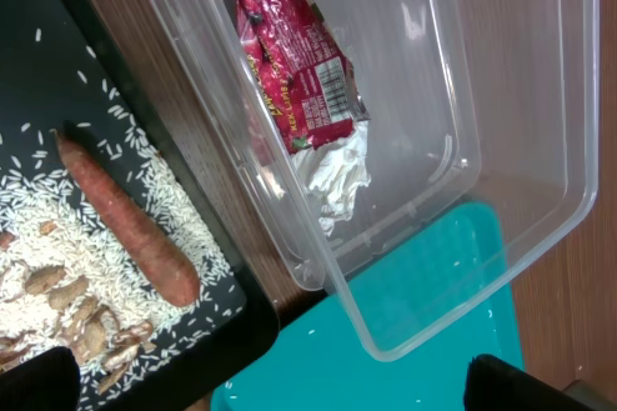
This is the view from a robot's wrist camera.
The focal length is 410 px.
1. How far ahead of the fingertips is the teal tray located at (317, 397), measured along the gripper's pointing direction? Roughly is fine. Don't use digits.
one hundred ninety-six millimetres
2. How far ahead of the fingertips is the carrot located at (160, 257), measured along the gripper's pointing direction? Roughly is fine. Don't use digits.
one hundred forty millimetres
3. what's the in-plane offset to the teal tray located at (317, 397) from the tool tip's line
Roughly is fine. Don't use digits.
right forty-one millimetres; down two hundred thirty-six millimetres
